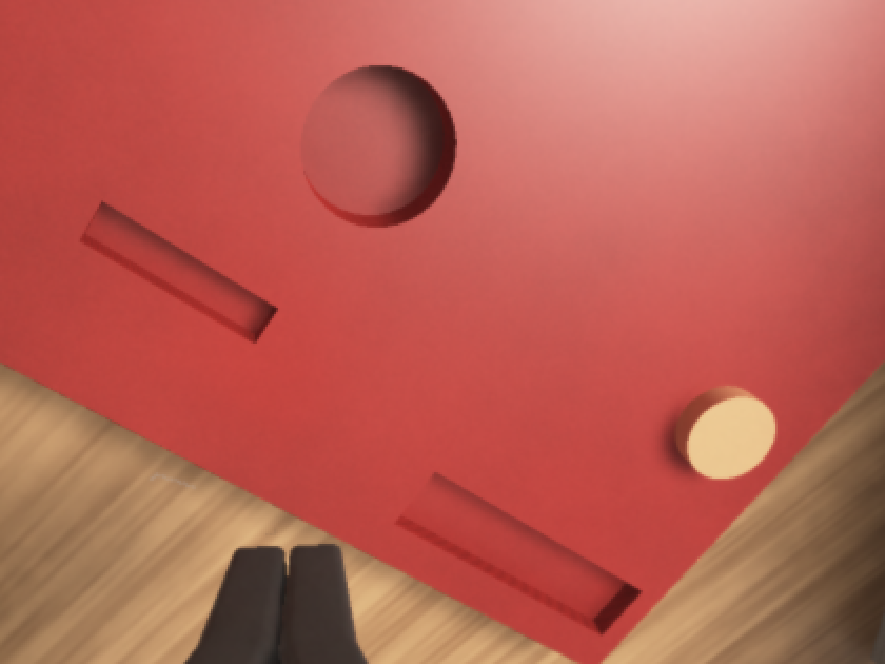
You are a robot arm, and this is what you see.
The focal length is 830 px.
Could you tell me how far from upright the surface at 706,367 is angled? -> approximately 90 deg
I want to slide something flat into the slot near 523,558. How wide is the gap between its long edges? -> approximately 16 millimeters
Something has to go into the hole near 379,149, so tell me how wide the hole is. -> approximately 30 millimeters
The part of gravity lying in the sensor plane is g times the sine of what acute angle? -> approximately 23 deg
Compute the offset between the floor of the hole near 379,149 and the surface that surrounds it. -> approximately 12 millimeters
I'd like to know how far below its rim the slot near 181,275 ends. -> approximately 6 millimeters
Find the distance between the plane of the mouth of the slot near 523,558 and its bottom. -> approximately 6 millimeters
